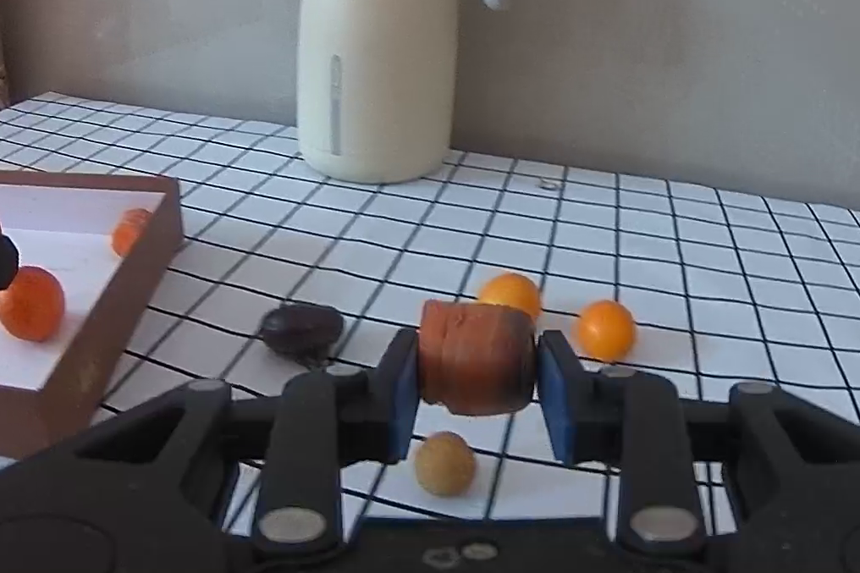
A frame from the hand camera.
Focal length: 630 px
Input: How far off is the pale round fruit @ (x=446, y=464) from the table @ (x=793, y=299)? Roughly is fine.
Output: ~283 millimetres
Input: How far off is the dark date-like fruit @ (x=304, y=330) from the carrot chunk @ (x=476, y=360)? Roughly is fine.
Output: ~188 millimetres
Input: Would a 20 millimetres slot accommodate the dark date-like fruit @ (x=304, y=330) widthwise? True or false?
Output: False
